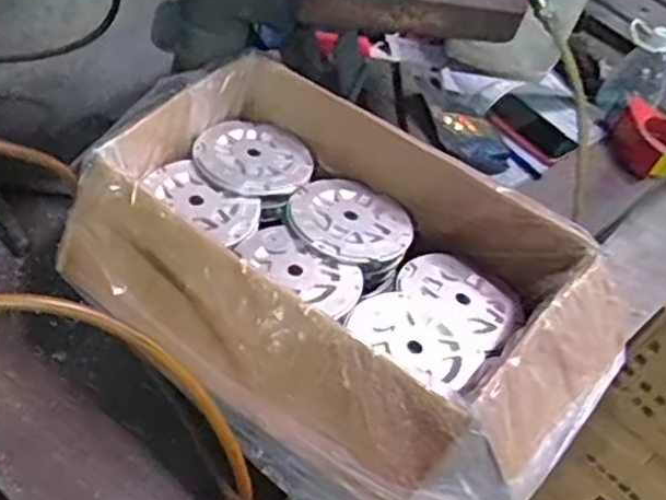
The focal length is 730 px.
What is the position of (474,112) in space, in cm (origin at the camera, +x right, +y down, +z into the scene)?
(20.7, -20.5, 117.0)

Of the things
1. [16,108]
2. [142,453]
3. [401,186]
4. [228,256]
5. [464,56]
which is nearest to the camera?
[228,256]

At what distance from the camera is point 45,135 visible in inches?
41.55

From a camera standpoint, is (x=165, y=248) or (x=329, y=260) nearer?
(x=165, y=248)

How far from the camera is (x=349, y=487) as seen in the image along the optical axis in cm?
62.1

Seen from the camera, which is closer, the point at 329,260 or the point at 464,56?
the point at 329,260

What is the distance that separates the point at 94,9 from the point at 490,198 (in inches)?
38.98

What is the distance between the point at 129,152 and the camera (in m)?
0.761

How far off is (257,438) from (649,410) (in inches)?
26.66

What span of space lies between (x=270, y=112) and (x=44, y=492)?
1.667ft

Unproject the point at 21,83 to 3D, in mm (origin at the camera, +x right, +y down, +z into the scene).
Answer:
(-477, -255, 1077)

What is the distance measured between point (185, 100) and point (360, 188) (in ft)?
0.729

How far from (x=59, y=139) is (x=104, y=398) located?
482mm

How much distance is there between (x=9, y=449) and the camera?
70.5cm

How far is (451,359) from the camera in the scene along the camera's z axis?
2.333ft

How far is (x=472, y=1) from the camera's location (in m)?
0.835

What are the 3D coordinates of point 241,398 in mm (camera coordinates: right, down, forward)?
(-85, 138, 655)

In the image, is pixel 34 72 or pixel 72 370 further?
pixel 34 72

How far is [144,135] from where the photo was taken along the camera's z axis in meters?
0.777

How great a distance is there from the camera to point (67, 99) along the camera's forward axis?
1105 mm

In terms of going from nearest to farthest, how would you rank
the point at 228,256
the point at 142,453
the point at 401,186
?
the point at 228,256 < the point at 142,453 < the point at 401,186

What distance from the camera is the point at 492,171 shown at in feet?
3.737

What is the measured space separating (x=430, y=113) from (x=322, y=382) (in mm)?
577
